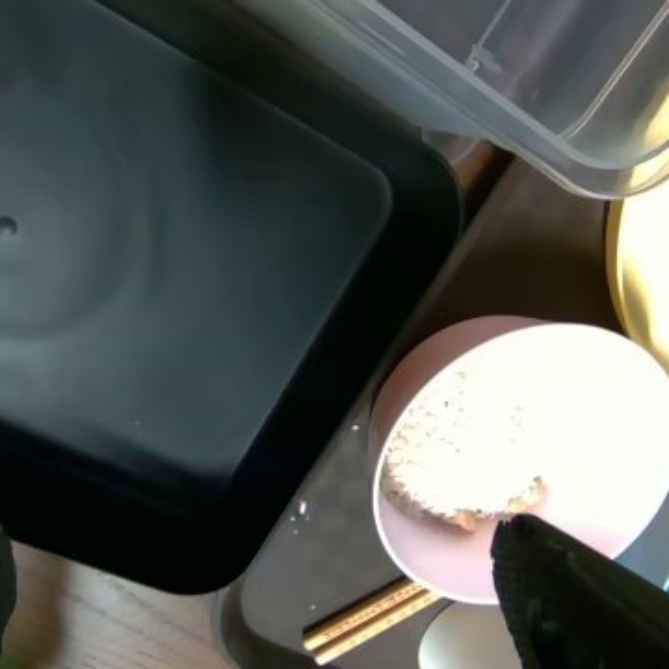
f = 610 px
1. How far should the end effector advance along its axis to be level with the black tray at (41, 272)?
Around 143 millimetres to go.
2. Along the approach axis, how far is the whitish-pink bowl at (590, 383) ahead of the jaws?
Looks like 139 millimetres.
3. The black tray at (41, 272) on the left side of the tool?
yes
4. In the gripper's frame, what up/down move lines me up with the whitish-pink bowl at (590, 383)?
It's 52 millimetres down.
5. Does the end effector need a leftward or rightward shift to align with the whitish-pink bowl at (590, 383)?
My answer: right.
